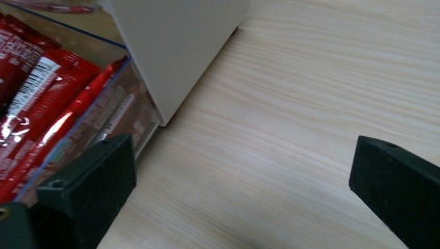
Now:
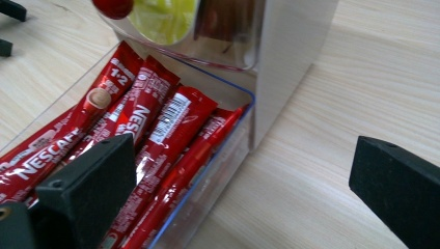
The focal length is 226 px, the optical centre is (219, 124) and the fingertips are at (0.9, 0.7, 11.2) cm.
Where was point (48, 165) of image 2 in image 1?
out of view
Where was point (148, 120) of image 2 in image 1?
[5, 92]
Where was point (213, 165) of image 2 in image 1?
[85, 137]
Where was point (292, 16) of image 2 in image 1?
out of view
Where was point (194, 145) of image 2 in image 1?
[59, 116]
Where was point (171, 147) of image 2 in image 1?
[32, 121]
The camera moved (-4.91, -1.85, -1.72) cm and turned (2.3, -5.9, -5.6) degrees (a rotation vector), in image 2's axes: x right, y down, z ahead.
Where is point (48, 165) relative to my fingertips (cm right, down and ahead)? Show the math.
Match in image 1: out of view, so can't triangulate
Depth by eye ≈ 13.4 cm
Right of the camera ≈ -10.3 cm
Down from the camera ≈ 2.5 cm
From the fingertips = (right, down, depth) - fingertips = (-10.3, 2.5, 13.4) - (0.9, 0.7, 11.2) = (-11.2, 1.8, 2.2) cm
Would closing now pinch that exact spot? no
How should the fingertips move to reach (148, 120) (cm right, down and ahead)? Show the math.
Match in image 1: (5, 92)
Lens distortion: small
Corrected for the turn = (5, 92) rotated by (-2.3, 5.9, 5.6) degrees = (50, 86)
Disparity in x = 50 - 148 = -98 px
Pixels from centre = 50 - 219 = -169 px
Depth = (focal length * move right - pixels from centre * move ahead) / disparity = (226 * (-4.91) - (-169) * (-1.72)) / (-98) = (-1109.66 - 290.68) / (-98) = -1400.34 / (-98) = 14.3 cm
Right of the camera = (x - centre x) * depth / focal length = (148 - 219) * 14.3 / 226 = -4.5 cm
Down from the camera = (y - centre y) * depth / focal length = (120 - 124) * 14.3 / 226 = -0.3 cm
From the fingertips = (right, down, depth) - fingertips = (-4.5, -0.3, 14.3) - (0.9, 0.7, 11.2) = (-5.4, -1.0, 3.1) cm
Would closing now pinch that exact spot? no
